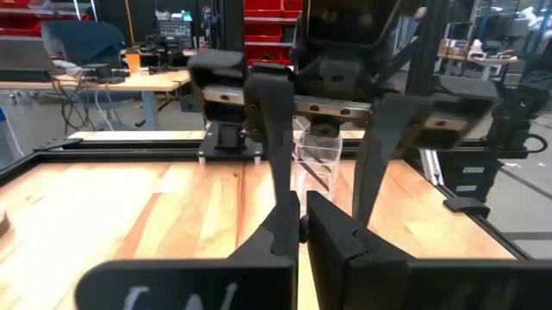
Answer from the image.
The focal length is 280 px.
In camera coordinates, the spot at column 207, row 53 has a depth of 17.4 centimetres.
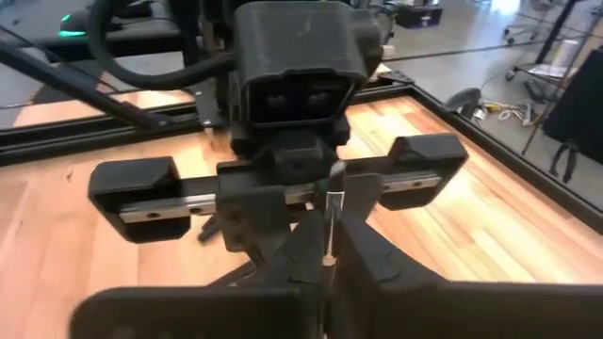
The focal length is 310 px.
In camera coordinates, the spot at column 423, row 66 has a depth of 302.0 centimetres.
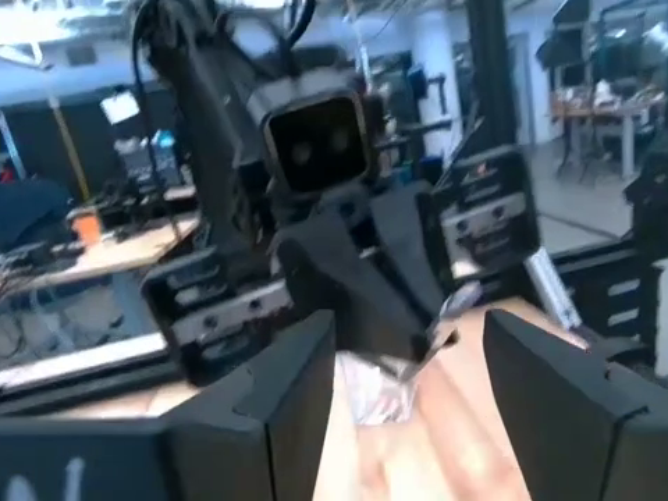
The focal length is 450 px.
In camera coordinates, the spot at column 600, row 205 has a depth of 351.3 centimetres.
